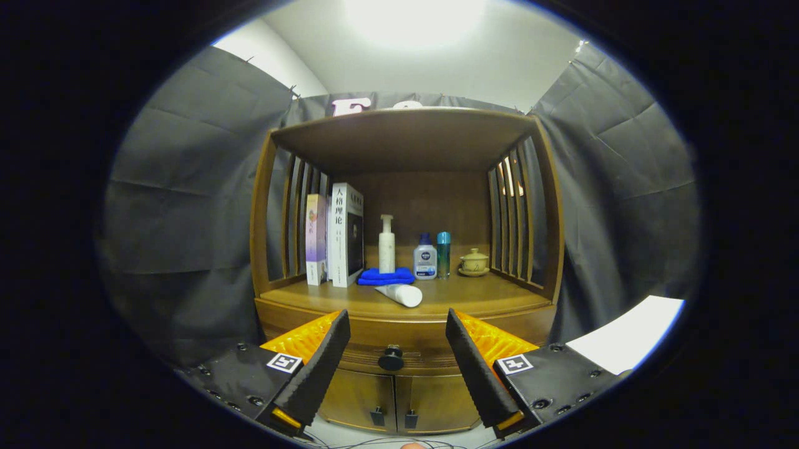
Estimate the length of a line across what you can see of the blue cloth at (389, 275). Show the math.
Actual size ≈ 12.8 cm
Opposite edges: (359, 277), (412, 275)
Size in pixels = √((412 − 359)² + (277 − 275)²) = 53 px
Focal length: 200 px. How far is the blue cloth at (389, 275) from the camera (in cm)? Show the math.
Depth = focal length × actual size ÷ size in pixels = 200 × 12.8 ÷ 53 = 48.3 cm
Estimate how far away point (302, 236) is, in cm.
47.4
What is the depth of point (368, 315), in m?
0.290
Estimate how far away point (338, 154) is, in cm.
48.9
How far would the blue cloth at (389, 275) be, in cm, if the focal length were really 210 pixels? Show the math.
Depth = focal length × actual size ÷ size in pixels = 210 × 12.8 ÷ 53 = 50.7 cm
